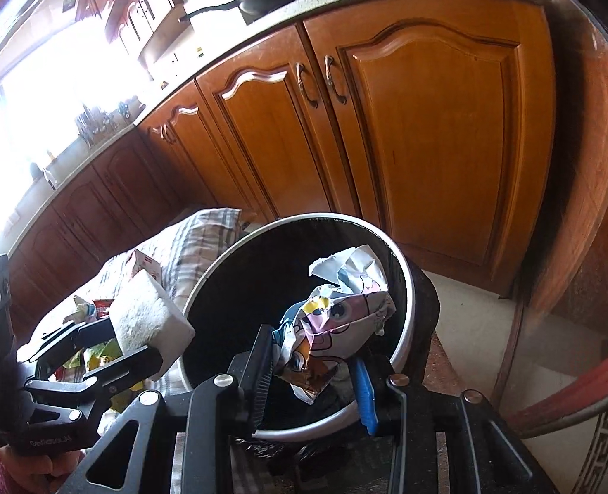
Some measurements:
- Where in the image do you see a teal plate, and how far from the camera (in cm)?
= Not found.
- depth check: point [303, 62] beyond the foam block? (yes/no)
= Yes.
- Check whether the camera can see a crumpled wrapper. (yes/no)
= Yes.
